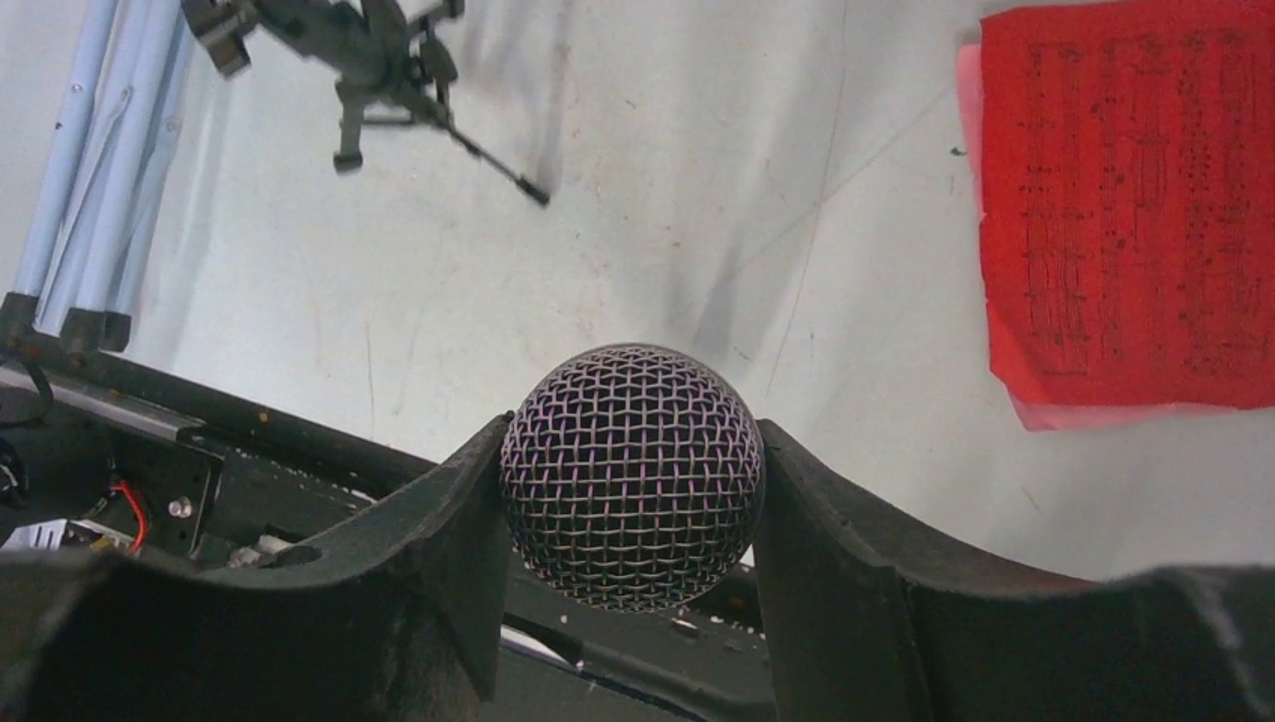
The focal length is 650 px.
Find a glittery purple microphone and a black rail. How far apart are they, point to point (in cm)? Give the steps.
Glittery purple microphone: pixel (632, 474), depth: about 11.2 cm
Black rail: pixel (181, 429), depth: about 44.7 cm
Offset across the image: about 32.1 cm
Depth offset = 44.7 - 11.2 = 33.5 cm
Distance = sqrt(offset across the image^2 + depth offset^2) = sqrt(32.1^2 + 33.5^2) = 46.4 cm
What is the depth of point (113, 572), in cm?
3.7
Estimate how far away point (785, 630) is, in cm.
11.3
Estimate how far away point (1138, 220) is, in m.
0.328
